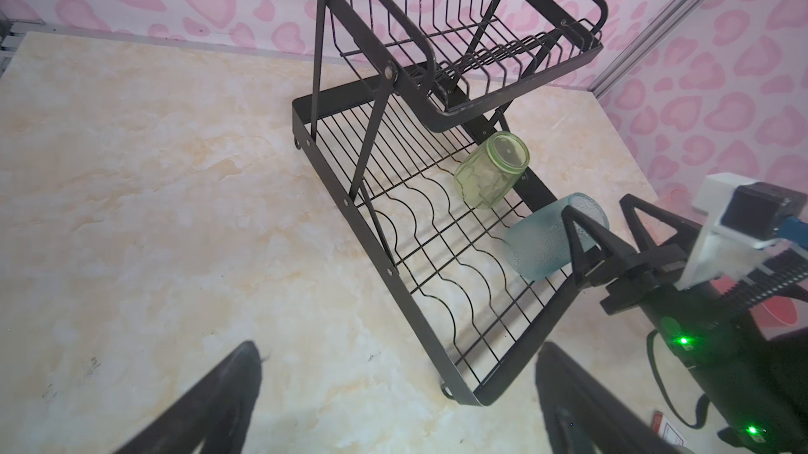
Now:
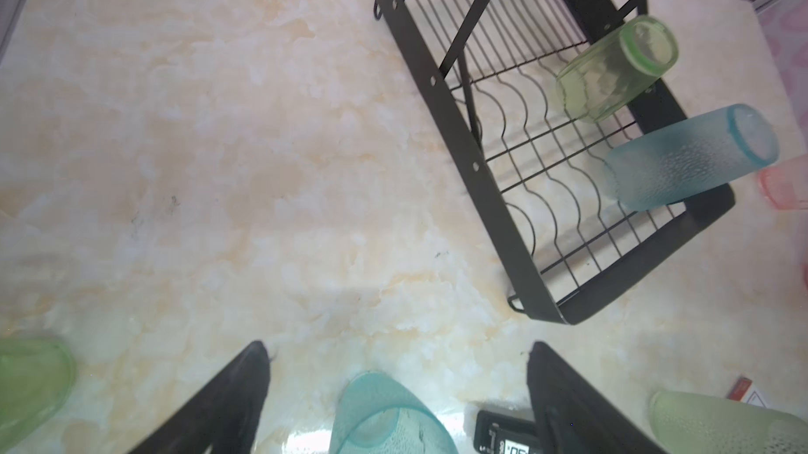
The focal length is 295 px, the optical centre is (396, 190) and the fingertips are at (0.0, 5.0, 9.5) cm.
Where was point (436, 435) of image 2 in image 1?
out of view
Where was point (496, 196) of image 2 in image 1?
[408, 296]
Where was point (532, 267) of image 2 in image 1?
[447, 358]
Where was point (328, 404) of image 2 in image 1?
out of view
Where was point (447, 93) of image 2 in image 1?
[356, 212]
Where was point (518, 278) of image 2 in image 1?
[441, 368]
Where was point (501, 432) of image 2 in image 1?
out of view
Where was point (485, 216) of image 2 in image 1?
[405, 313]
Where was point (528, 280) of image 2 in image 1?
[447, 370]
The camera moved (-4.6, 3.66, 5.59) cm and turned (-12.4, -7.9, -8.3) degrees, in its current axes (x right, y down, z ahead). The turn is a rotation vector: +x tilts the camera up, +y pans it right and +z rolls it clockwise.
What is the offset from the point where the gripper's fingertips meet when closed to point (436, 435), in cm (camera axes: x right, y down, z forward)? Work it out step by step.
In image 1: out of view, so can't triangulate
Depth by eye ≈ 19.7 cm
Right of the camera ≈ 2.7 cm
Down from the camera ≈ 15.4 cm
From the fingertips = (right, down, depth) − fingertips = (2.7, 15.4, 19.7) − (0.0, 5.0, 9.5) = (2.7, 10.4, 10.2) cm
Between the fingers? no
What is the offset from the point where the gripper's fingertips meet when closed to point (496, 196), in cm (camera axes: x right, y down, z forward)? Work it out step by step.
In image 1: (408, 296)
Lens distortion: small
Without the rotation = (408, 296) rotated by (12.4, 7.9, 8.3) degrees = (437, 233)
Parallax in x = 437 − 496 = -59 px
Pixels from centre = 437 − 396 = 41 px
Depth = (focal length × move right − pixels from centre × move ahead) / parallax = (295 × (-4.6) − 41 × 5.59) / (-59) = (-1357 − 229.19) / (-59) = -1586.19 / (-59) = 26.9 cm
Right of the camera = (x − centre x) × depth / focal length = (496 − 396) × 26.9 / 295 = 9.1 cm
Down from the camera = (y − centre y) × depth / focal length = (196 − 190) × 26.9 / 295 = 0.5 cm
From the fingertips = (right, down, depth) − fingertips = (9.1, 0.5, 26.9) − (0.0, 5.0, 9.5) = (9.1, -4.5, 17.4) cm
Between the fingers? no
